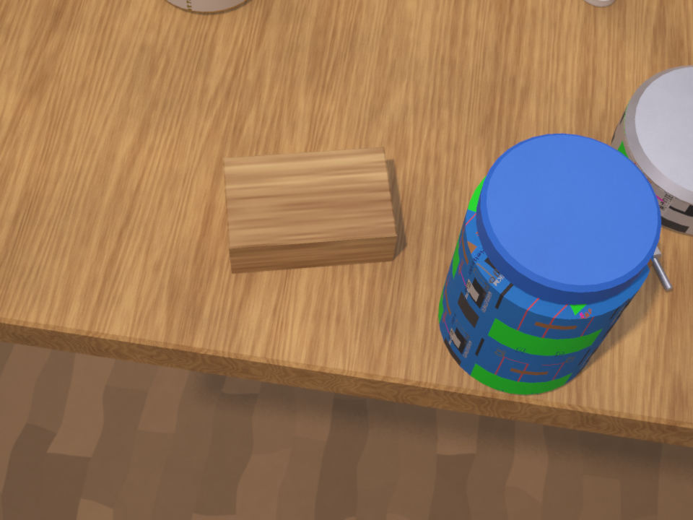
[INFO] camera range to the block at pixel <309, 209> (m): 0.490
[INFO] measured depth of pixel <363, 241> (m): 0.488
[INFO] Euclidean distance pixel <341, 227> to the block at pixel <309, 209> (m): 0.018
